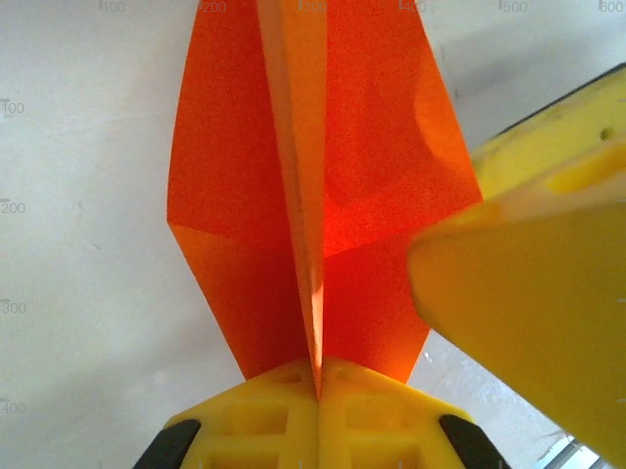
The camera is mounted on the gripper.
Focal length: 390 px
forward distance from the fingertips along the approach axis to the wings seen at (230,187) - 1.3 cm.
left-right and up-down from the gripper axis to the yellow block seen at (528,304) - 2.6 cm to the right and 4.3 cm up.
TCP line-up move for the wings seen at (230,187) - 2.0 cm to the left and 4.4 cm up.
